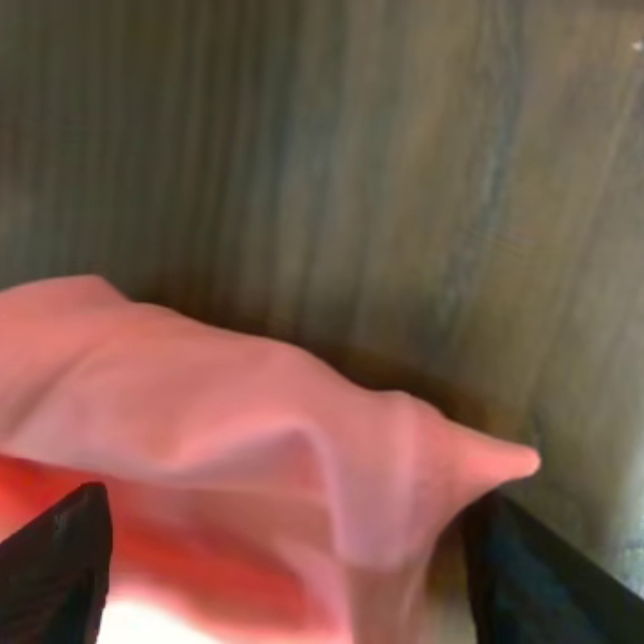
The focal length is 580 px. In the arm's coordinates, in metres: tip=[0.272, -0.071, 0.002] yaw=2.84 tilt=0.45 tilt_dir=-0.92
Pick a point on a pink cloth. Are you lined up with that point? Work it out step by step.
Pink cloth: pixel (288, 476)
Going straight down, the gripper lands at: (288, 532)
Gap right in the picture ≈ 0.002 m
Gap up in the picture ≈ 0.012 m
Picture right, in the arm's axes = (cos(yaw), sin(yaw)) = (cos(2.84), sin(2.84)) = (-0.955, 0.297)
Picture up, in the arm's axes = (-sin(yaw), cos(yaw)) = (-0.297, -0.955)
Move = gap right × picture right + gap up × picture up = 0.002 × (-0.955, 0.297) + 0.012 × (-0.297, -0.955) = (-0.005, -0.011) m
Target = tip + move = (0.272, -0.071) + (-0.005, -0.011) = (0.267, -0.082) m
Distance to move = √((-0.005)² + (-0.011)²) = 0.012 m
Lined up (within 0.02 m)? 0.012 < 0.02, so yes
